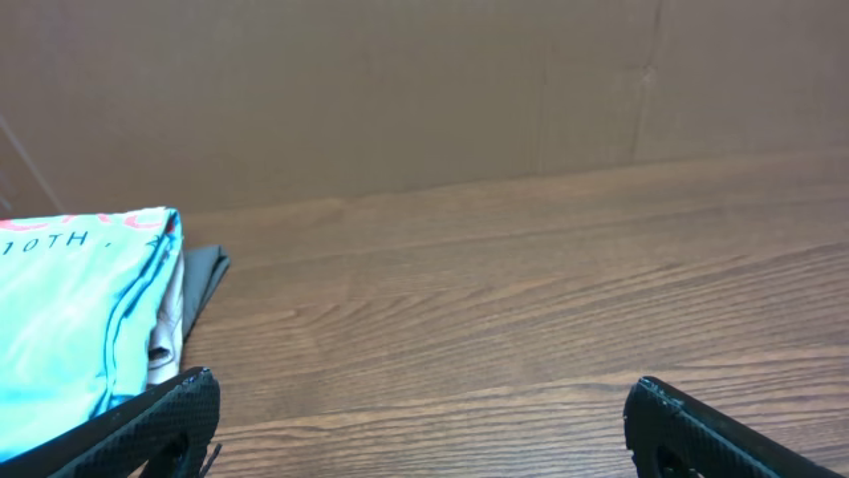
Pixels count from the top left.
I want to know the distance between the gripper fingertips and the blue fabric at [86, 264]. Answer in metres. Format: JSON
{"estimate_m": 0.349}
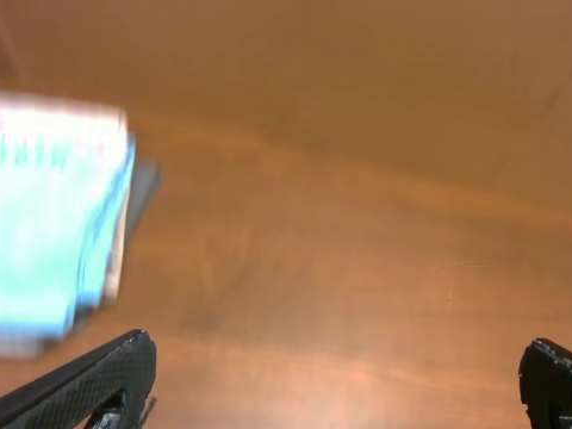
I want to know the distance between the gripper fingertips and the blue cloth at [42, 191]. Answer in metres. Format: JSON
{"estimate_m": 0.414}
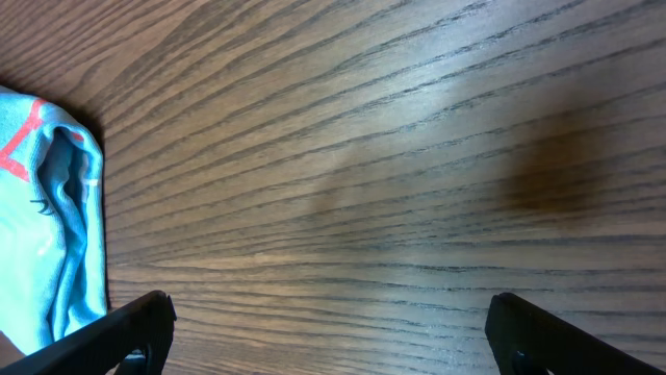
I want to know the distance between the gripper fingertips and the blue cloth at [52, 232]. Answer in metres. Format: JSON
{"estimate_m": 0.202}
